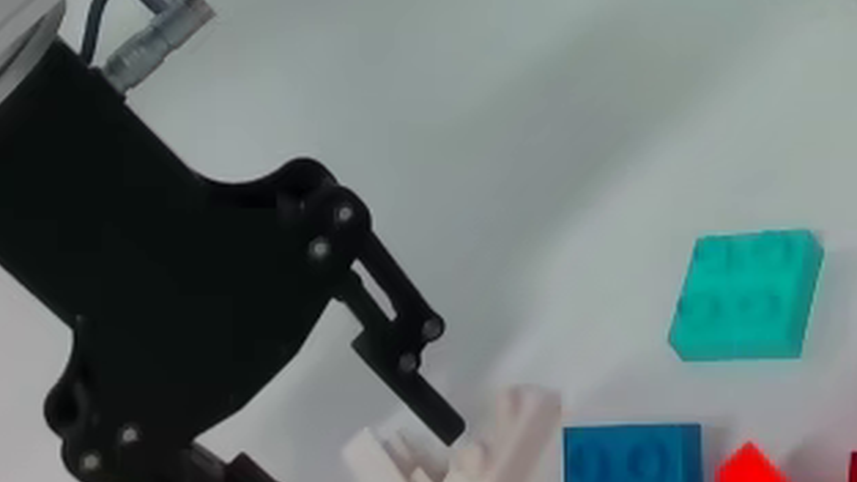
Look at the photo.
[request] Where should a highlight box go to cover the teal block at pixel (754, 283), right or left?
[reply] right
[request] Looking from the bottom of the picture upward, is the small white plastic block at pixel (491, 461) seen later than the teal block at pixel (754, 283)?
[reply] no
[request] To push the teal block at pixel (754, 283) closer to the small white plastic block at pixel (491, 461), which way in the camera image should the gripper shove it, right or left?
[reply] left
